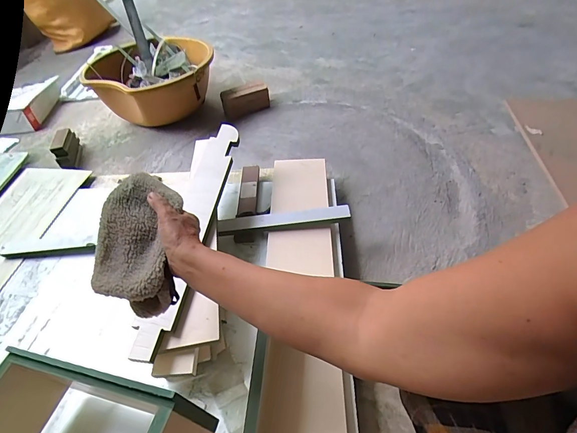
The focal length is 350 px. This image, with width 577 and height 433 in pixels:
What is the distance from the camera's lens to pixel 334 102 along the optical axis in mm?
1212

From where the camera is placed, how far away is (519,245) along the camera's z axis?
0.225 m

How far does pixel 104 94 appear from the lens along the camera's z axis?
1.045m

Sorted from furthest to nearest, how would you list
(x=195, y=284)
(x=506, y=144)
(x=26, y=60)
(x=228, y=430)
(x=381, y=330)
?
1. (x=26, y=60)
2. (x=506, y=144)
3. (x=228, y=430)
4. (x=195, y=284)
5. (x=381, y=330)

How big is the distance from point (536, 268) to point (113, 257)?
42.5 centimetres

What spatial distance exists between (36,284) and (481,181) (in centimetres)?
107.5

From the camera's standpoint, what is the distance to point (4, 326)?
0.668 metres

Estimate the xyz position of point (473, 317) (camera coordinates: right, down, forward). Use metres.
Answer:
(0.122, 0.067, 0.231)

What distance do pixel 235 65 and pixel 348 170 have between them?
30.49 inches

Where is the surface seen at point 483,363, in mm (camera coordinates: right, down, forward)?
(128, 96, 230)

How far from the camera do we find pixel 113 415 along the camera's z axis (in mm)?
549

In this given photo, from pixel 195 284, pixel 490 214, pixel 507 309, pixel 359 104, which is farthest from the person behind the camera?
pixel 359 104

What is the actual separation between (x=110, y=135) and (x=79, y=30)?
28.29 inches

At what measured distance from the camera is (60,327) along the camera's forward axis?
2.182ft

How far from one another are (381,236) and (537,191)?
0.405 m

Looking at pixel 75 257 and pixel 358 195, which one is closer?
pixel 75 257

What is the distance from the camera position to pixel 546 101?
3.402 ft

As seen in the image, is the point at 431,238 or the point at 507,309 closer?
the point at 507,309

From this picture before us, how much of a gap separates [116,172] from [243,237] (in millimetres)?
515

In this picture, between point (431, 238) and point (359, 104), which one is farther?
point (359, 104)

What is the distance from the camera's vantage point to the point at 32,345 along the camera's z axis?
64.2 cm

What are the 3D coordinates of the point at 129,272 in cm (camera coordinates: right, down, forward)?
(-19.1, 6.8, 41.9)

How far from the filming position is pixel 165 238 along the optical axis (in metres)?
0.421
